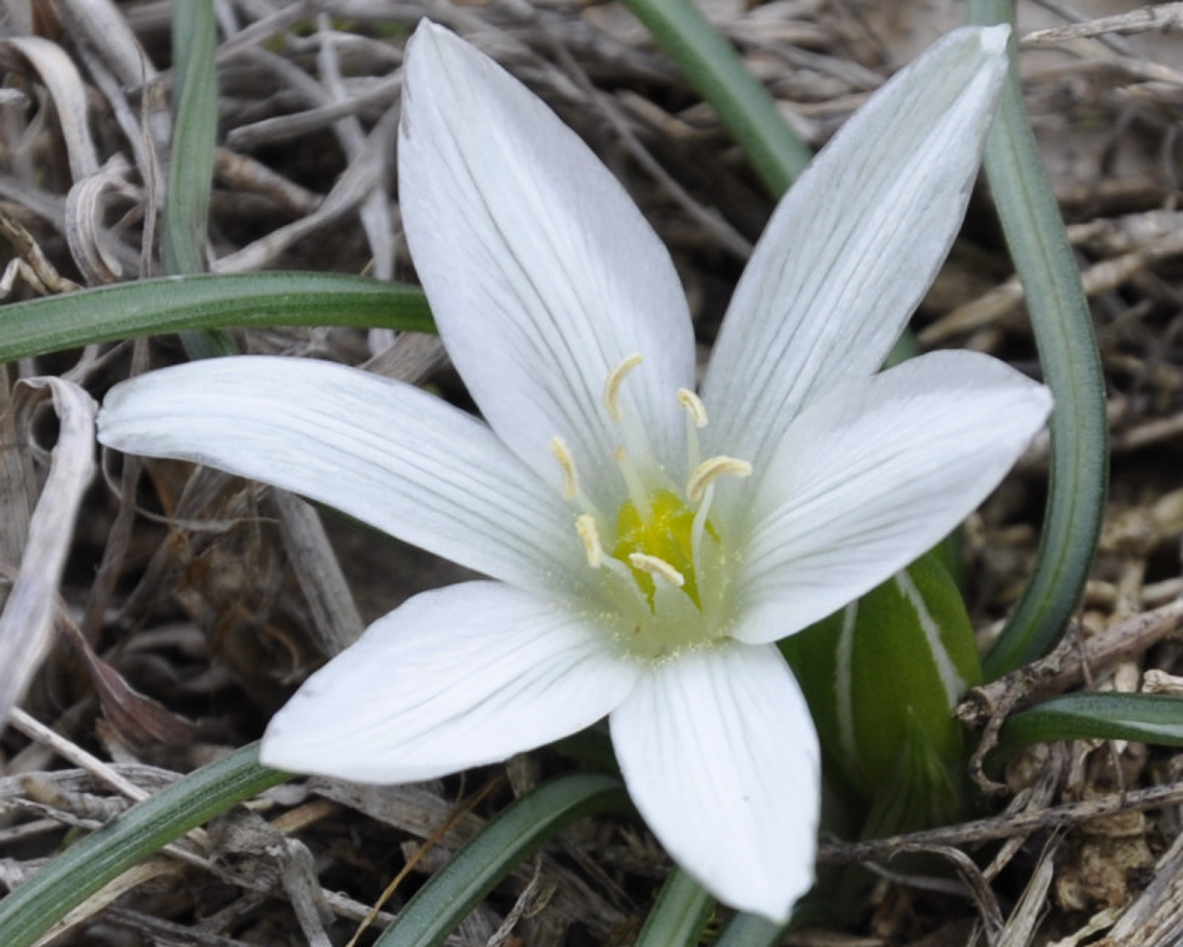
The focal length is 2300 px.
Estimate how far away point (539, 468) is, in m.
0.108
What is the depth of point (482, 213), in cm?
10.6
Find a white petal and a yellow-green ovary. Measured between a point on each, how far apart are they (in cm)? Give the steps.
White petal: pixel (357, 457), depth ≈ 10.2 cm
Yellow-green ovary: pixel (660, 539), depth ≈ 11.0 cm
Gap across the image ≈ 1.4 cm
Depth gap = 11.0 - 10.2 = 0.8 cm
Distance = √(gap across the image² + depth gap²) = √(1.4² + 0.8²) = 1.6 cm
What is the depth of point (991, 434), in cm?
9.1
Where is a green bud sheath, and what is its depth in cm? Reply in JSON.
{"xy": [893, 697], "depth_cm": 10.6}
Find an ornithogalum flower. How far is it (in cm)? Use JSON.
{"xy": [632, 453], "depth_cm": 10.9}
